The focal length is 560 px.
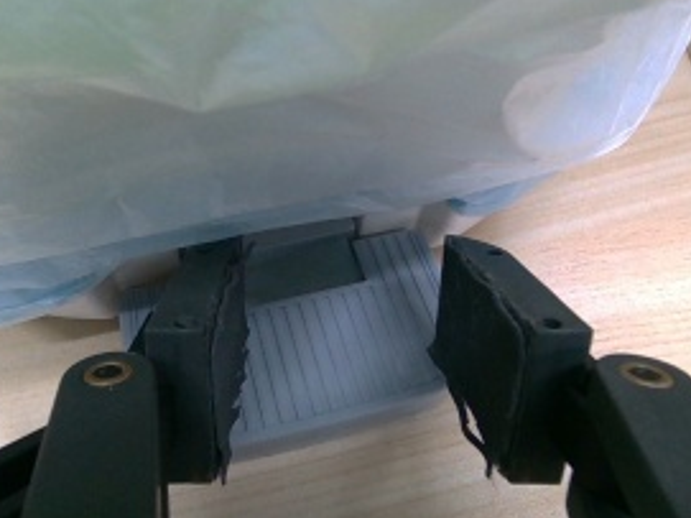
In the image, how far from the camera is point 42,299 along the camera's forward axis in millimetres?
82

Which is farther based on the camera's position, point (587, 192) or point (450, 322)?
point (587, 192)

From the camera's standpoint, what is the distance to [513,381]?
73 mm

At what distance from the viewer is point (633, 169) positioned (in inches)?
6.47

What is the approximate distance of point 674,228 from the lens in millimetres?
152

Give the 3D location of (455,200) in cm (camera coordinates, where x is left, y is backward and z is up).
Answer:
(-2.0, -10.4, 1.1)

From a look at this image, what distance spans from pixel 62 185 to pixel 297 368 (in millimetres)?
53

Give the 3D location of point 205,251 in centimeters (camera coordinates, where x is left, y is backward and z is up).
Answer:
(2.4, -9.2, 0.1)

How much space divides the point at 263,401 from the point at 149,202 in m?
0.044

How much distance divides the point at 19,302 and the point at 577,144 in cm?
8.8

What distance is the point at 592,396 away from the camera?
0.066 metres

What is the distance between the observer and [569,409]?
7.1 cm

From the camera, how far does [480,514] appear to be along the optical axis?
0.351ft

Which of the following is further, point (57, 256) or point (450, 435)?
point (450, 435)

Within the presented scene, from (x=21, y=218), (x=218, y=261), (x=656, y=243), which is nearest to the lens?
(x=21, y=218)

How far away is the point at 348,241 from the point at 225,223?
4.1cm

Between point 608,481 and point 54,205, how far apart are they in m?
0.070

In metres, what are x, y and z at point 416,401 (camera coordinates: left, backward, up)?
(-0.013, -0.101, -0.026)

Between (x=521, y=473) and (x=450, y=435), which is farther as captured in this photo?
(x=450, y=435)

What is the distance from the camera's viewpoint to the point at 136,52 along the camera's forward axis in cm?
6.2

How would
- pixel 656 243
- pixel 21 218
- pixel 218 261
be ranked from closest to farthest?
1. pixel 21 218
2. pixel 218 261
3. pixel 656 243

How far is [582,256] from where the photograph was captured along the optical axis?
14.5 cm

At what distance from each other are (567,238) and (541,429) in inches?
3.33
